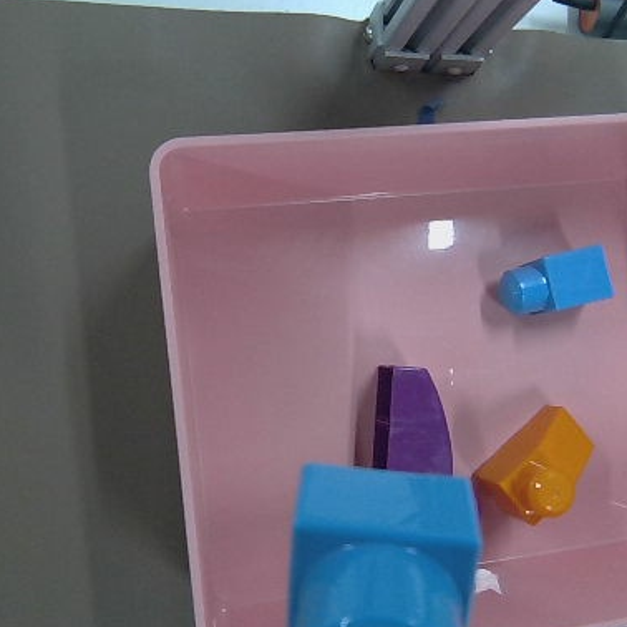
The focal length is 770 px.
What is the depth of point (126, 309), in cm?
42.4
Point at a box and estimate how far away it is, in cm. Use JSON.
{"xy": [327, 257], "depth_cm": 44.5}
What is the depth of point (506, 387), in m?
0.462
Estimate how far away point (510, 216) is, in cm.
46.8
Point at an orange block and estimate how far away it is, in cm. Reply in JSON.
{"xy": [533, 473], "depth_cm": 41.1}
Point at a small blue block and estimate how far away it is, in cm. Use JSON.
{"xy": [385, 548], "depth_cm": 14.5}
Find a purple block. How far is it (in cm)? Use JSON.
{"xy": [412, 437], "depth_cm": 41.7}
